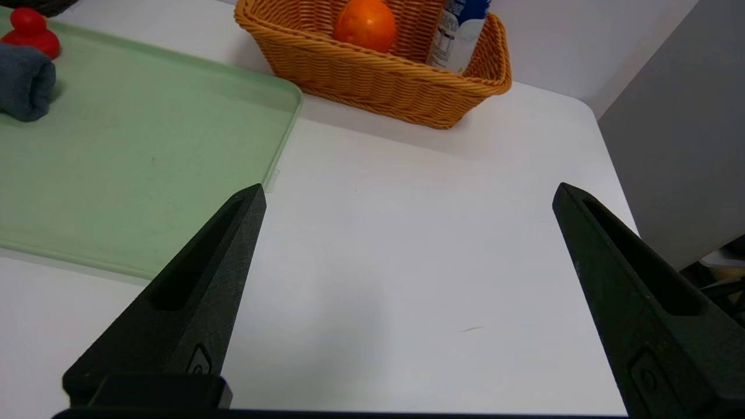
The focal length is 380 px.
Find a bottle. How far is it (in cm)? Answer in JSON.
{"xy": [451, 61], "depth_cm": 43.2}
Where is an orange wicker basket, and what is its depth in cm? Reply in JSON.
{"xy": [386, 83], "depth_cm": 40.1}
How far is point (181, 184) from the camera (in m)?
0.33
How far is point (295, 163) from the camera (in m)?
0.38
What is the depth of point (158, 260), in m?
0.29
